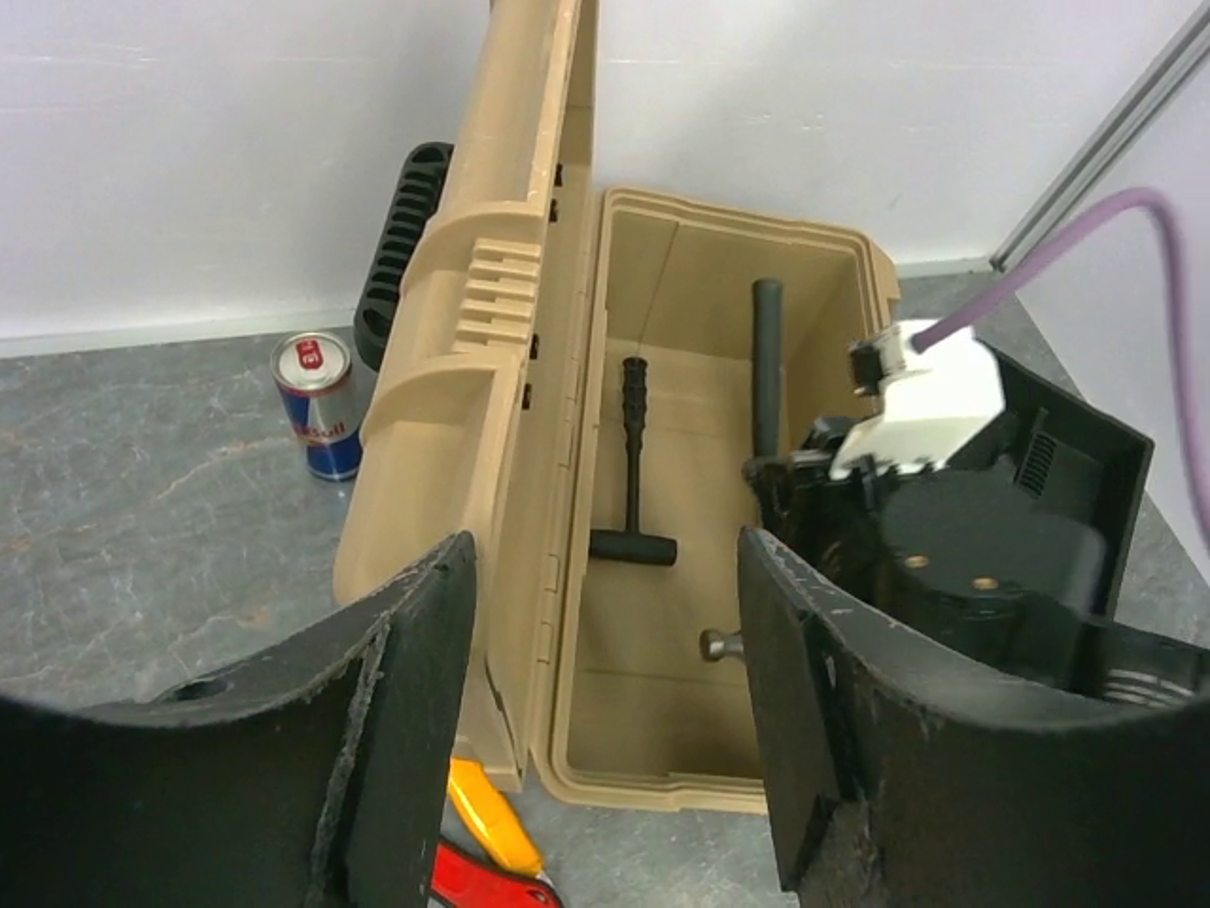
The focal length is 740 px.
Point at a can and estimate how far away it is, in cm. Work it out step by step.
Position in the image: (312, 364)
Endpoints: (287, 412), (356, 401)
Apparent size = sqrt((356 - 287)^2 + (412 - 401)^2) = 70 px
Physical size: about 4.7 cm
Depth = focal length * physical size / apparent size = 740 * 4.7 / 70 = 49.7 cm
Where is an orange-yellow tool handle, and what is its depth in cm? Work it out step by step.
Position in the image: (481, 804)
Endpoints: (472, 834), (510, 806)
Apparent size = sqrt((510 - 472)^2 + (834 - 806)^2) = 47 px
Physical size: about 2.9 cm
Depth = focal length * physical size / apparent size = 740 * 2.9 / 47 = 45.7 cm
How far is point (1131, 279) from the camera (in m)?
0.786
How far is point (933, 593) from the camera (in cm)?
25.0
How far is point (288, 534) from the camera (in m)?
0.574
